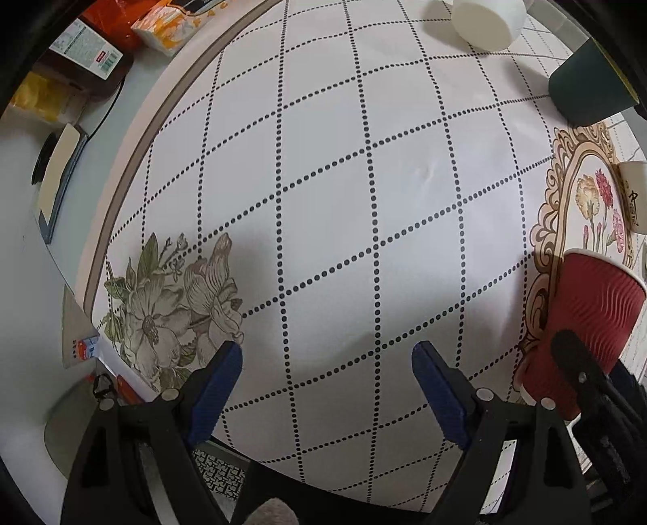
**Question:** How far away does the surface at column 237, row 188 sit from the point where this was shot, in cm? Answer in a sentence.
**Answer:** The distance from the camera to the surface at column 237, row 188 comes out to 21.9 cm.

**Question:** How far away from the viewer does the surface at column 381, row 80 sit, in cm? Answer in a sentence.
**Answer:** The distance from the camera to the surface at column 381, row 80 comes out to 20.3 cm.

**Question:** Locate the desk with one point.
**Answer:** column 323, row 181

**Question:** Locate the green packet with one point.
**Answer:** I can't answer that: there isn't a green packet in the photo.

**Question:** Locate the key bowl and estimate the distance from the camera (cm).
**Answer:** I'd need a view that shows the key bowl, and this one doesn't.

